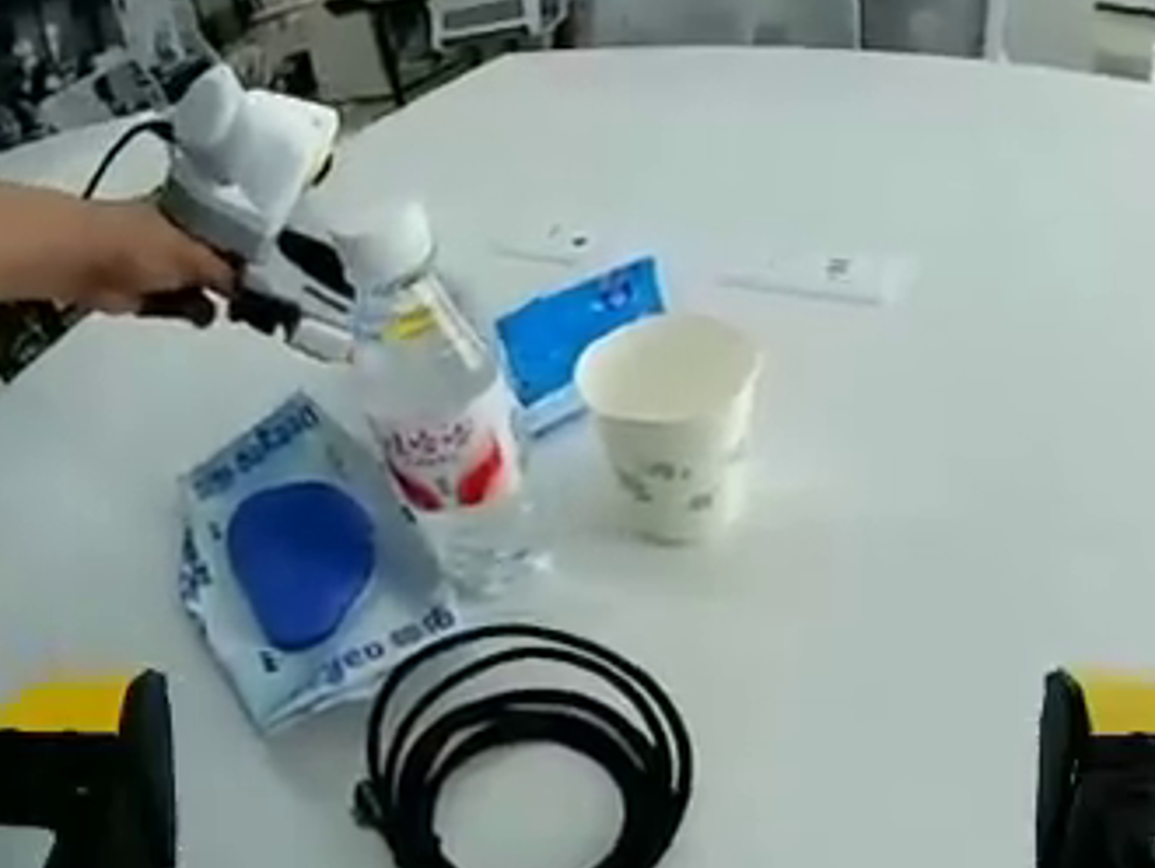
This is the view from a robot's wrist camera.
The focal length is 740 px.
If this image were displayed normally, would the flat blue-and-white pouch show up on the left or right half? -> left
Which would survive longer if the image were gradually cropped from the right: the flat blue-and-white pouch or the paper cup? -> the flat blue-and-white pouch
